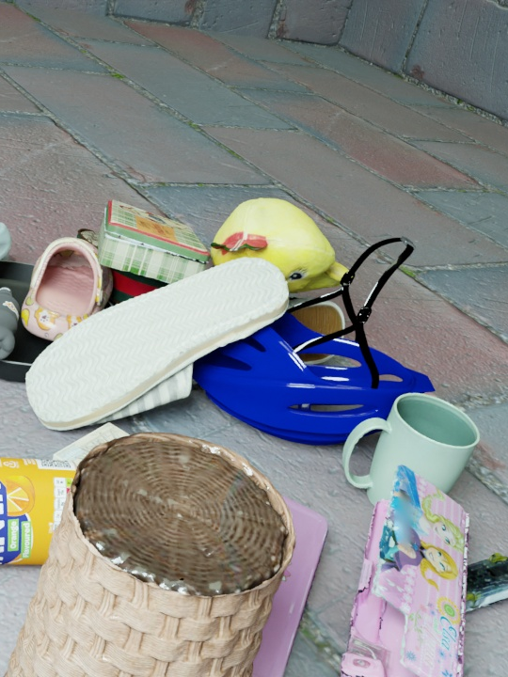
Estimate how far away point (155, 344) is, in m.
0.808
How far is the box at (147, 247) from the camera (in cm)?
97.6
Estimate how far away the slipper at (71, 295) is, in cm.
94.2
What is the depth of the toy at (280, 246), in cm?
94.0
